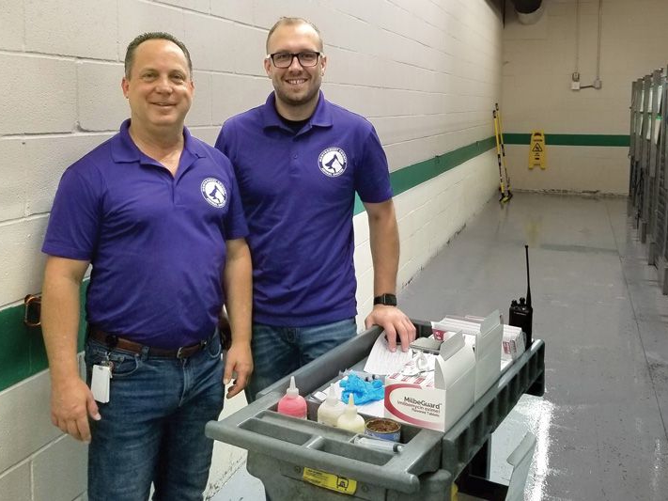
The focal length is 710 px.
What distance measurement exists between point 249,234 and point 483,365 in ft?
2.90

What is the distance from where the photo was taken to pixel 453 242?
8.06m

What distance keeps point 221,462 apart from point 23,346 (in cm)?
118

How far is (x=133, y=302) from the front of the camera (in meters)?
1.71

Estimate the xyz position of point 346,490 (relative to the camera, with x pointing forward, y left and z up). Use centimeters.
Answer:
(129, -2, -43)

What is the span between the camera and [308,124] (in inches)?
84.7

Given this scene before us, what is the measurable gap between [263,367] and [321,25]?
2.11m

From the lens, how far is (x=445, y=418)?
4.52 feet

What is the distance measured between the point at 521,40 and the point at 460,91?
14.6 ft

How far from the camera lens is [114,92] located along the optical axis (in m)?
2.08

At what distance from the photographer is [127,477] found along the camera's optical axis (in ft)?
5.85

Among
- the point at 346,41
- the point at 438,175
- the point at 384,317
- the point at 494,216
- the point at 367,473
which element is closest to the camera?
the point at 367,473

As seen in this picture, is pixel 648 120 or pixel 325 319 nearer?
pixel 325 319

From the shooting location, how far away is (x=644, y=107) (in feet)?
27.2

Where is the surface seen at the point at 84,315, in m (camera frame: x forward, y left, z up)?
(2.00, 0.71, -0.18)

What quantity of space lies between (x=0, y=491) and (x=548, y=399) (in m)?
2.81

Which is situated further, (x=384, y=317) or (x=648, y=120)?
(x=648, y=120)

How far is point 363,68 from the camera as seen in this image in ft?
14.4

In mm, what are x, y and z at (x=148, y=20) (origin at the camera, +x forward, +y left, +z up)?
(2224, 583, 725)

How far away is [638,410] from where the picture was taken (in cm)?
361

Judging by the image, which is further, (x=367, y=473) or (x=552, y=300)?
(x=552, y=300)

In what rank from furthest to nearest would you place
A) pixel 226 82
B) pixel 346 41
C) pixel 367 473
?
1. pixel 346 41
2. pixel 226 82
3. pixel 367 473

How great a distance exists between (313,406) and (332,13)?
278 cm
